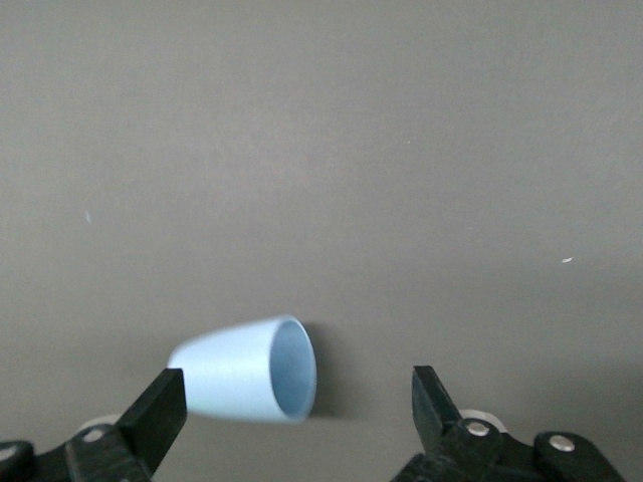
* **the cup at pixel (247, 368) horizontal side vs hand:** left
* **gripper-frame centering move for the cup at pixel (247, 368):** 4.6 cm left; 3.8 cm down
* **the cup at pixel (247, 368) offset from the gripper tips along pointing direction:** 11.6 cm
